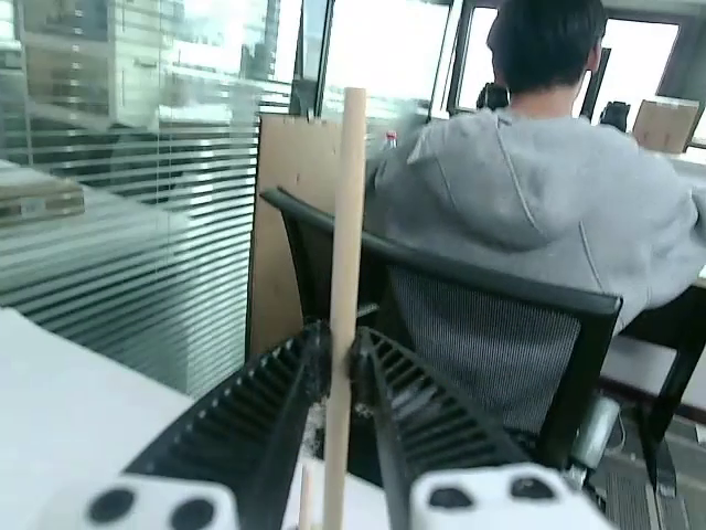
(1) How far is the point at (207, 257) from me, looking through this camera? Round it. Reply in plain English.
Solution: The camera is separated from the point at (207, 257) by 1.01 meters.
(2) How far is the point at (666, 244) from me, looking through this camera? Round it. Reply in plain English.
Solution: The camera is separated from the point at (666, 244) by 0.67 meters.
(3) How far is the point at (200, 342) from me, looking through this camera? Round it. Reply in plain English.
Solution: The camera is separated from the point at (200, 342) by 1.06 meters.
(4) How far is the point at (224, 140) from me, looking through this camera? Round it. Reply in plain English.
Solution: The camera is separated from the point at (224, 140) by 0.97 meters.
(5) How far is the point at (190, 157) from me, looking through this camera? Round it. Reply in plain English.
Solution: The camera is separated from the point at (190, 157) by 0.91 meters.
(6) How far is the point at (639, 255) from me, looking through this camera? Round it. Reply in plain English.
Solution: The camera is separated from the point at (639, 255) by 0.66 meters.
